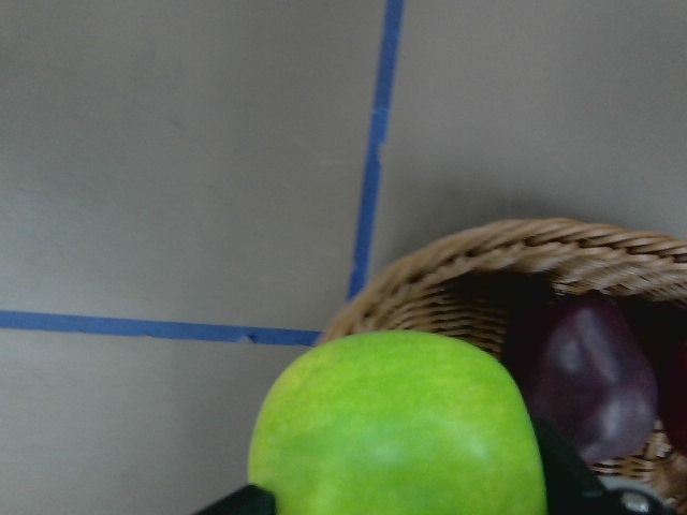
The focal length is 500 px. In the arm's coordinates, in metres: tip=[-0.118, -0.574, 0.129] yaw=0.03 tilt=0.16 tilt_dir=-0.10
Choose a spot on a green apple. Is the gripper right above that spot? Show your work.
Green apple: at (388, 423)
Going straight down, the gripper lands at: (382, 437)
Gap right in the picture ≈ -0.003 m
Gap up in the picture ≈ 0.017 m
Picture right, in the arm's axes = (cos(yaw), sin(yaw)) = (cos(0.03), sin(0.03)) = (1.000, 0.030)
Picture up, in the arm's axes = (-sin(yaw), cos(yaw)) = (-0.030, 1.000)
Move = gap right · picture right + gap up · picture up = -0.003 · (1.000, 0.030) + 0.017 · (-0.030, 1.000) = (-0.004, 0.017) m
New position = tip + move = (-0.118, -0.574) + (-0.004, 0.017) = (-0.122, -0.557) m
Distance to move = √((-0.004)² + 0.017²) = 0.017 m
Lined up (within 0.02 m)? 0.017 < 0.02, so yes
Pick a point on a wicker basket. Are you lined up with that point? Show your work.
Wicker basket: at (626, 267)
Going straight down, the gripper lands at: (382, 437)
Gap right in the picture ≈ 0.149 m
Gap up in the picture ≈ 0.037 m
Picture right, in the arm's axes = (cos(yaw), sin(yaw)) = (cos(0.03), sin(0.03)) = (1.000, 0.030)
Picture up, in the arm's axes = (-sin(yaw), cos(yaw)) = (-0.030, 1.000)
Move = gap right · picture right + gap up · picture up = 0.149 · (1.000, 0.030) + 0.037 · (-0.030, 1.000) = (0.148, 0.041) m
New position = tip + move = (-0.118, -0.574) + (0.148, 0.041) = (0.030, -0.533) m
Distance to move = √(0.148² + 0.041²) = 0.154 m
Lined up (within 0.02 m)? 0.154 ≥ 0.02, so no
